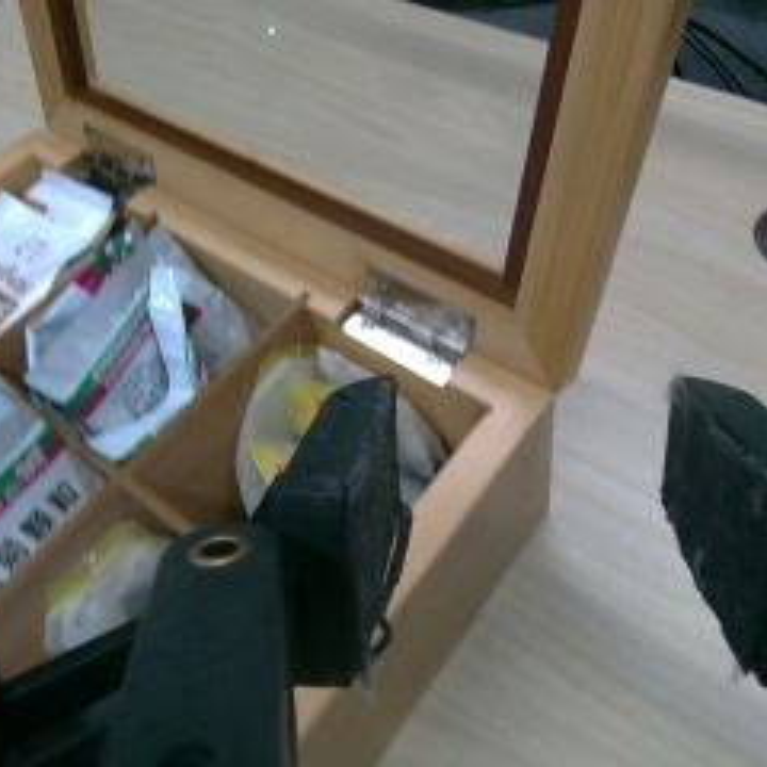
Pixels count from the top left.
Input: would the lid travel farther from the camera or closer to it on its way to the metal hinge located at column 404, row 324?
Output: closer
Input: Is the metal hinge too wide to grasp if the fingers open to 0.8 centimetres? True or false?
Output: true
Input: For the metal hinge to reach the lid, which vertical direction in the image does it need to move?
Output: up
